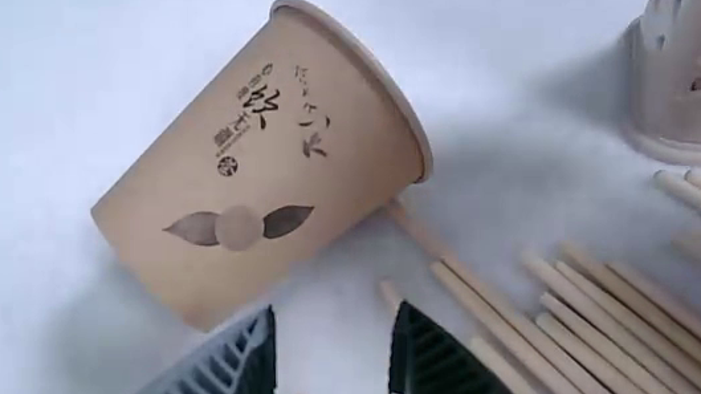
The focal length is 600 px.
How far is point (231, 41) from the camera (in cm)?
23.3
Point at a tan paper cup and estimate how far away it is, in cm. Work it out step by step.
Pixel: (302, 138)
Edge pixels: (157, 295), (377, 61)
Size in pixels = sqrt((377 - 157)^2 + (295 - 61)^2) = 321 px
Real size: about 7.7 cm
Distance = focal length * real size / size in pixels = 600 * 7.7 / 321 = 14.4 cm
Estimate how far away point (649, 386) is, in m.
0.154
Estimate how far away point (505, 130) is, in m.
0.198
